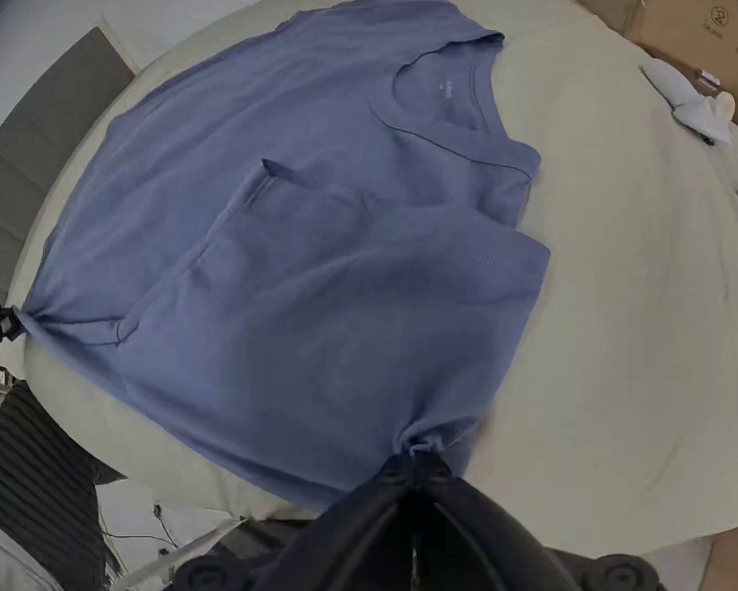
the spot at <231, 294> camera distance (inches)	6.1
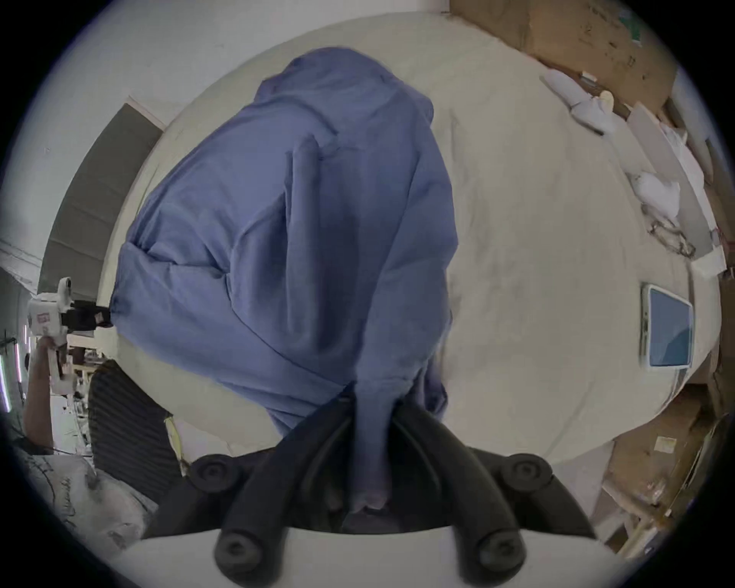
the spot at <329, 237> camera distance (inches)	5.5
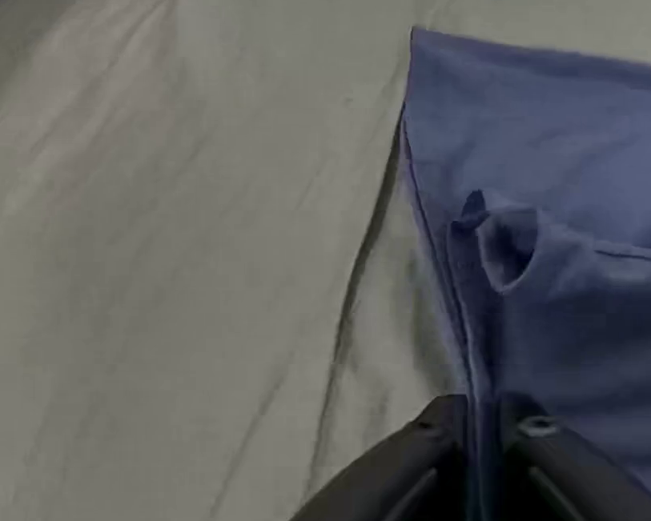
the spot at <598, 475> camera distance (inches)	2.5
